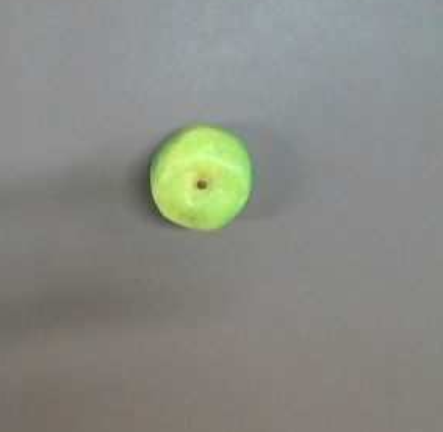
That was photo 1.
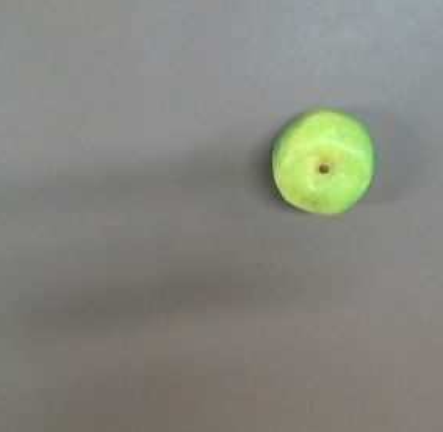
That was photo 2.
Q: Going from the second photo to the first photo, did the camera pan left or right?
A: right
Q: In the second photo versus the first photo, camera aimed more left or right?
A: left
